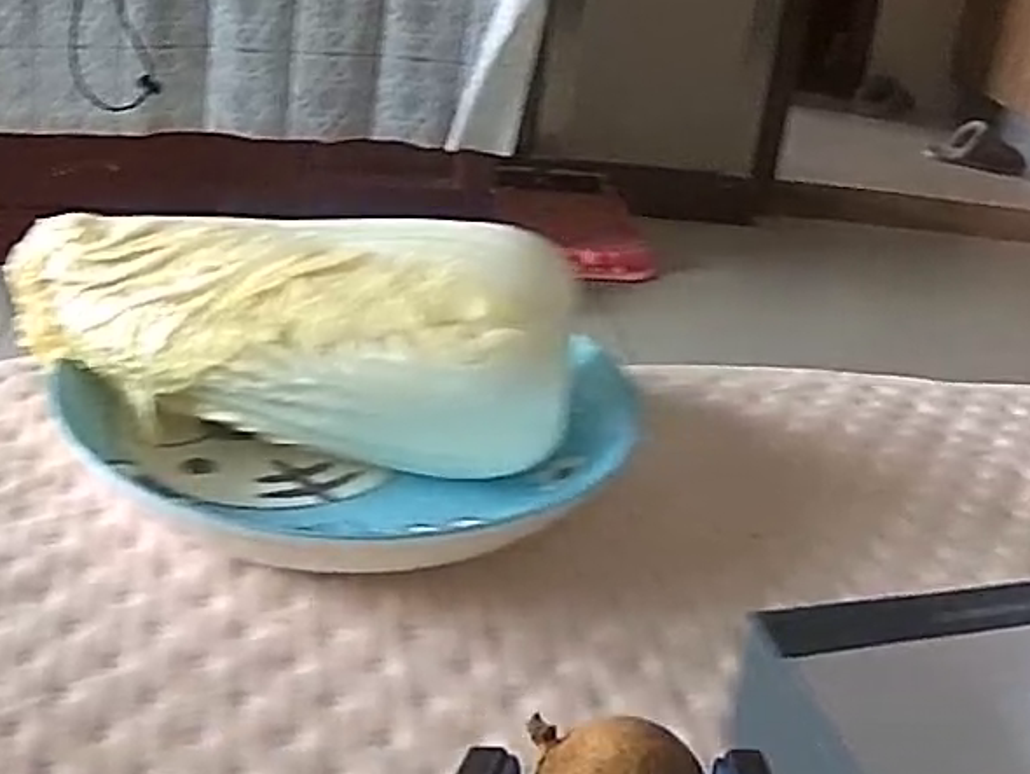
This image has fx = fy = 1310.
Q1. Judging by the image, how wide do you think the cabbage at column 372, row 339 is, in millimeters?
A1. Maybe 71 millimeters.

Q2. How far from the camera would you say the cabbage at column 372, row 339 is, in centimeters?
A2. 40 centimeters, roughly.

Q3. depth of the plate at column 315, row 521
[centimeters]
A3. About 39 centimeters from the camera.

